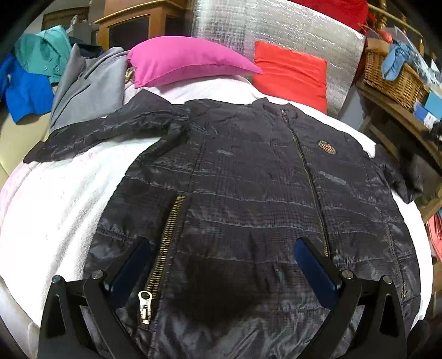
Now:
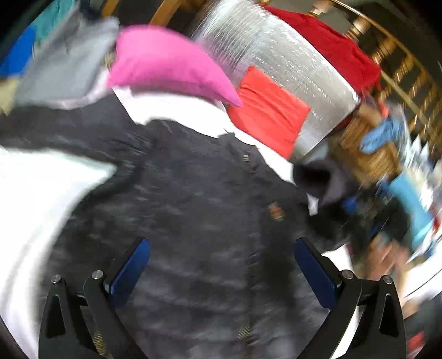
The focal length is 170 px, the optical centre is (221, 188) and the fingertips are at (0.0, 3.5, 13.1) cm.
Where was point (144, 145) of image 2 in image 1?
[186, 112]
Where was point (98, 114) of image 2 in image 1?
[136, 104]
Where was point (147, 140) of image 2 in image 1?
[188, 108]
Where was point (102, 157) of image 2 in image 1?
[150, 130]
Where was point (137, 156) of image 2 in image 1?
[182, 121]
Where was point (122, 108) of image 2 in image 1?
[156, 95]
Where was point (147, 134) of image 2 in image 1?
[186, 106]
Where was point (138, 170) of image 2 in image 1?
[184, 131]
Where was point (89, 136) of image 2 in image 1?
[134, 115]
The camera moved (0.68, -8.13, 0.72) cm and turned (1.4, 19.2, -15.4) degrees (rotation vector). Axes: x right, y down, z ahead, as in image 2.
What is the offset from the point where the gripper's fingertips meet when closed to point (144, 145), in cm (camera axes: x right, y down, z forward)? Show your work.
Same point in image 1: (186, 112)
Lens distortion: too large to triangulate
Depth by eye ≈ 22.5 cm
Right of the camera ≈ -11.3 cm
Down from the camera ≈ -6.3 cm
Offset = (right, down, depth) - fingertips = (-11.3, -6.3, 22.5) - (0.0, 3.5, 13.1) = (-11.3, -9.8, 9.4) cm
Between the fingers? no
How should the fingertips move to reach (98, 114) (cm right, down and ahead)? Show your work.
Same point in image 1: (136, 104)
Lens distortion: too large to triangulate
Depth by eye ≈ 20.7 cm
Right of the camera ≈ -20.4 cm
Down from the camera ≈ -12.3 cm
Offset = (right, down, depth) - fingertips = (-20.4, -12.3, 20.7) - (0.0, 3.5, 13.1) = (-20.4, -15.8, 7.6) cm
Between the fingers? no
